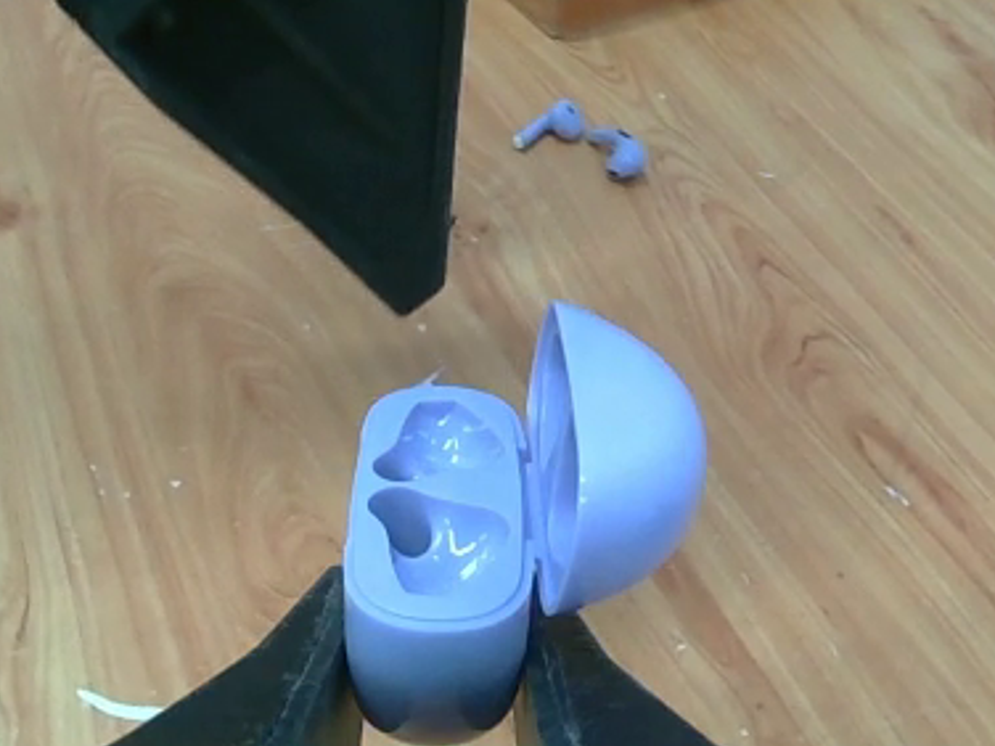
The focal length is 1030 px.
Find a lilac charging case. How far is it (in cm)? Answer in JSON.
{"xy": [485, 514], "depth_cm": 11.6}
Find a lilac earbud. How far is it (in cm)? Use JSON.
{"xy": [562, 117], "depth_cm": 43.0}
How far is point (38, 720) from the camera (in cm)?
26.6
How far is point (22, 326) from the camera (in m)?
0.345
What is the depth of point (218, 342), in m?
0.350
